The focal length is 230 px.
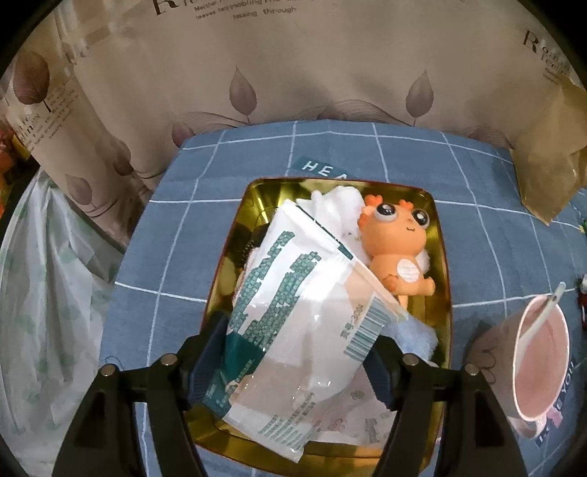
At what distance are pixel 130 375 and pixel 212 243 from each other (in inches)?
7.26

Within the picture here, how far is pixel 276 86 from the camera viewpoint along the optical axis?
10.68 inches

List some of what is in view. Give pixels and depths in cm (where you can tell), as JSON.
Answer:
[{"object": "patterned curtain", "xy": [294, 73], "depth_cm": 24.9}, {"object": "orange soft toy", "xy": [396, 250], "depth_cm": 14.3}, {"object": "printed packet", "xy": [360, 418]}, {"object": "gold tray", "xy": [235, 235], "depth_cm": 18.9}, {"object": "white cloth", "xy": [338, 202], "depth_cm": 19.1}, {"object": "light blue cloth", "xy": [415, 334], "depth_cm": 13.2}]

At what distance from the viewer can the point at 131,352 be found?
0.611 feet

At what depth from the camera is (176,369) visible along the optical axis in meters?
0.068

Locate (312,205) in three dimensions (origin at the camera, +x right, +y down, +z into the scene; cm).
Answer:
(2.0, -4.2, 19.6)

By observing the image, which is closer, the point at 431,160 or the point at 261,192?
the point at 261,192

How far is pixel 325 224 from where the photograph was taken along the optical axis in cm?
18.0

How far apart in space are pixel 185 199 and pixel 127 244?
37.3 cm

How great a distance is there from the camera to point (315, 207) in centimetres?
19.2

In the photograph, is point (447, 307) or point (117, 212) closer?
point (447, 307)

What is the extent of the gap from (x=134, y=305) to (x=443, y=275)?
1.004 feet

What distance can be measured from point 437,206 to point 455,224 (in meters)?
0.031

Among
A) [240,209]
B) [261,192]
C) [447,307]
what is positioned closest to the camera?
[447,307]

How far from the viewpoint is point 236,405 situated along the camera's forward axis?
0.279 feet

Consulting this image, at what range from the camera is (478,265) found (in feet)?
0.584

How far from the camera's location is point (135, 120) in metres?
0.279

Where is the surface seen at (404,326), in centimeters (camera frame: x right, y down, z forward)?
(7.8, 5.0, 13.4)
